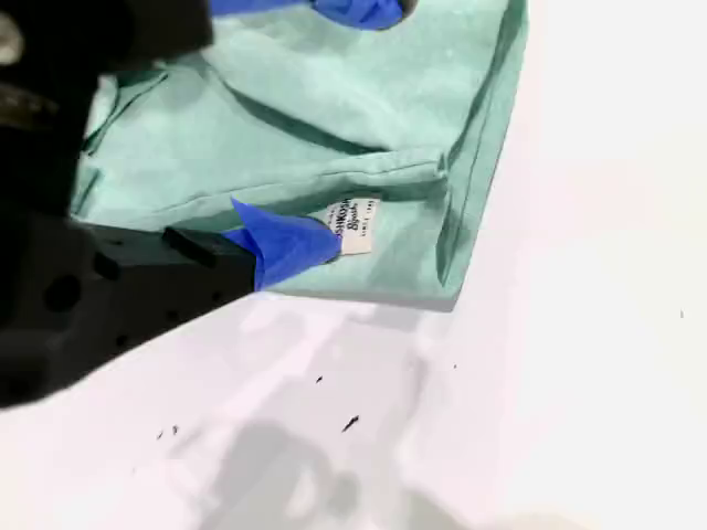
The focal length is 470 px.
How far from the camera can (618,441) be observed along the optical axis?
119 millimetres

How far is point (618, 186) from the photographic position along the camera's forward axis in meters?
0.128

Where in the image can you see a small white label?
(356, 226)

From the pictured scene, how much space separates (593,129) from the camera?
133 mm

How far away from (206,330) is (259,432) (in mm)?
47

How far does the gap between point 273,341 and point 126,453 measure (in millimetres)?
86

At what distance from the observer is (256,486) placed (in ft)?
0.538

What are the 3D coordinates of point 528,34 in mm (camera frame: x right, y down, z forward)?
(45, -74, 147)

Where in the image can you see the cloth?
[309, 120]

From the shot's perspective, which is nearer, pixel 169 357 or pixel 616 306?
pixel 616 306

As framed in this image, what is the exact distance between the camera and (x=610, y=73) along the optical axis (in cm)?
13.5

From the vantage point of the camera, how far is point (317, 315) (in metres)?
0.163

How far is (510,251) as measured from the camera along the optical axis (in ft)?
0.449

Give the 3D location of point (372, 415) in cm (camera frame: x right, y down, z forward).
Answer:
(-0.2, 5.5, 14.9)

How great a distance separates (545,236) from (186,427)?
5.88 inches

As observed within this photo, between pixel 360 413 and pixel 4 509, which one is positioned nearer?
pixel 360 413

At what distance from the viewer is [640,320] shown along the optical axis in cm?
12.1

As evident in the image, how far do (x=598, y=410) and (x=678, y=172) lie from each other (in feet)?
0.228
